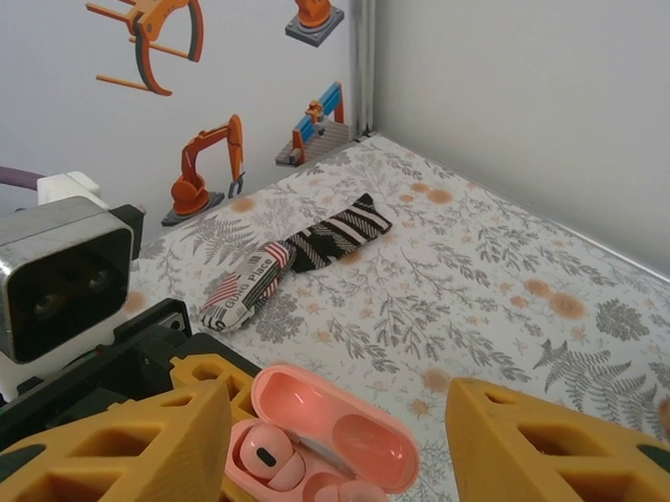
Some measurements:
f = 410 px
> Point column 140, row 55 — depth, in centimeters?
approx. 57.4 cm
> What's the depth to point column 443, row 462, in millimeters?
approx. 393 mm
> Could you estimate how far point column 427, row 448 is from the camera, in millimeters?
approx. 404 mm
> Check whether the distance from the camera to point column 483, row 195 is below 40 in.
yes
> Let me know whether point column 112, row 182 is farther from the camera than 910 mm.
no
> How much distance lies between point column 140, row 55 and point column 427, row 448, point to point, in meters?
approx. 0.617 m
